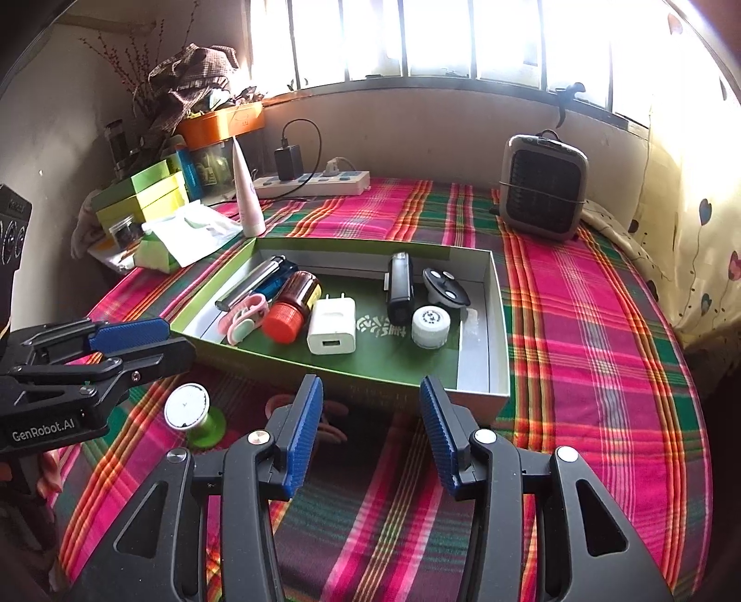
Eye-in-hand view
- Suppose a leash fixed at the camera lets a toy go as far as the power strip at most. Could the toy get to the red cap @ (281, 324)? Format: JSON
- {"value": "yes"}
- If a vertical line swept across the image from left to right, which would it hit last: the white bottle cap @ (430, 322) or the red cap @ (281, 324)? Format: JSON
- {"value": "the white bottle cap"}
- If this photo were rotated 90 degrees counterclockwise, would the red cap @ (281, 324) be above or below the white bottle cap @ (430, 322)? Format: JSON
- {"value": "below"}
